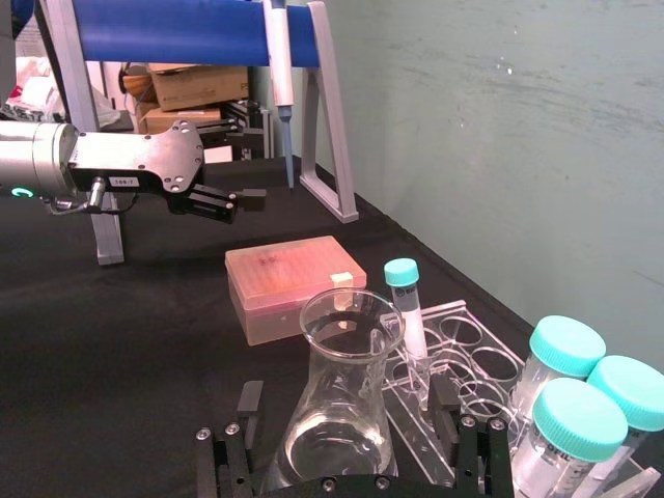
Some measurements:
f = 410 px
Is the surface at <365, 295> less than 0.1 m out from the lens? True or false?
false
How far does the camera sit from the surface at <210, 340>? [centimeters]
approx. 36.6 cm
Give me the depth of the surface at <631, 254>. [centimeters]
approx. 56.7 cm
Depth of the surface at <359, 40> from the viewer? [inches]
approx. 41.2 in
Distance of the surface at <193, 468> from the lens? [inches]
approx. 10.4 in
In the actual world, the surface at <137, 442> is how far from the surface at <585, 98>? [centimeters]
approx. 68.0 cm
